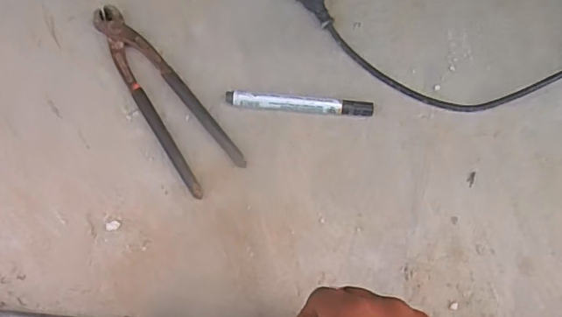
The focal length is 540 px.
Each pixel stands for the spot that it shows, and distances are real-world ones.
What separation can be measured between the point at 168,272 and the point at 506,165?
1.087 feet

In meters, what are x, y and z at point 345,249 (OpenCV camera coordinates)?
(0.059, 0.083, 0.494)

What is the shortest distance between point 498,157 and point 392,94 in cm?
11.7

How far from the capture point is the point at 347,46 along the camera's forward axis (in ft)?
1.824

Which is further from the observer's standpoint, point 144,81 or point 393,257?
point 144,81

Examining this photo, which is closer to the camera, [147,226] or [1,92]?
[147,226]

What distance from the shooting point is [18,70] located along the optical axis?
1.838 feet

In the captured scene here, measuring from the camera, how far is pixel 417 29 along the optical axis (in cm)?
55.9

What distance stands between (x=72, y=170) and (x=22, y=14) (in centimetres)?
19.0

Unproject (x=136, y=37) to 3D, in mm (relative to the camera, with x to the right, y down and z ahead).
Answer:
(-147, -123, 549)

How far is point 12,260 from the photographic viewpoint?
498 millimetres

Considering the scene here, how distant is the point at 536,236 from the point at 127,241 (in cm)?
37.4

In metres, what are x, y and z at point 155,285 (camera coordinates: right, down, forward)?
(-0.113, 0.114, 0.487)

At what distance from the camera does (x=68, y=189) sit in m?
0.516

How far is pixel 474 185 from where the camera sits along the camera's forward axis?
50.8cm

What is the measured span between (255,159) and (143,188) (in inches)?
4.34

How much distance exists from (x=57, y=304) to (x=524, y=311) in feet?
1.355

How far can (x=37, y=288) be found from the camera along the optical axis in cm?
49.0

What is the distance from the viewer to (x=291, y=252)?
494 millimetres

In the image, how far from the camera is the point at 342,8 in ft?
1.868

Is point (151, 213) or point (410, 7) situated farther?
point (410, 7)
